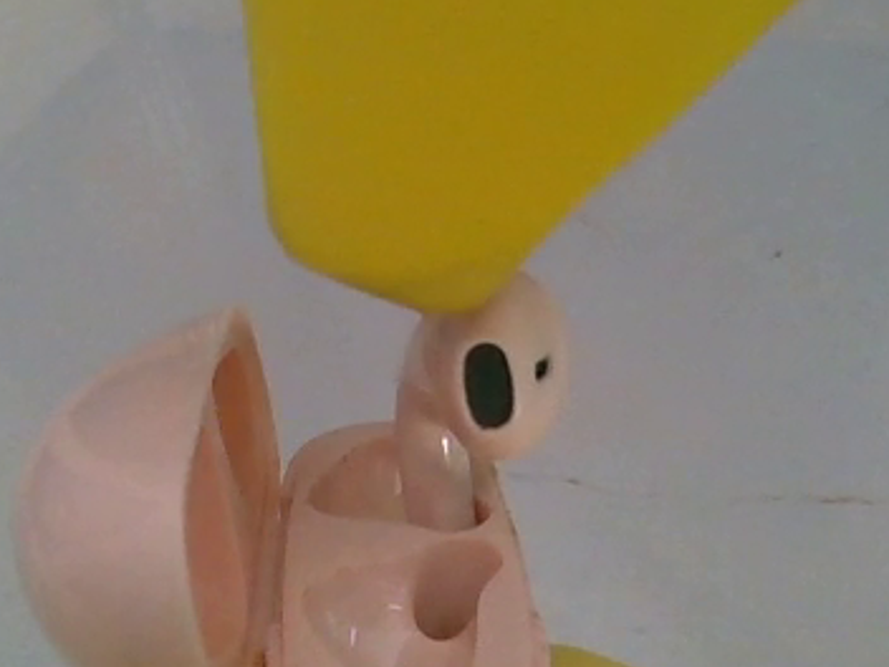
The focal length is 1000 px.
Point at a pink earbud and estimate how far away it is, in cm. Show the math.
Location: (486, 377)
Edge pixels: (408, 351), (532, 446)
Apparent span = sqrt((532 - 408)^2 + (446 - 351)^2) = 156 px
Real span ≈ 1.2 cm
Depth = focal length * real span / apparent span = 1000 * 1.2 / 156 = 7.7 cm
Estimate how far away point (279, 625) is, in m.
0.07
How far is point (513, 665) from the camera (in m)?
0.07
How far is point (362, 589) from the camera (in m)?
0.07
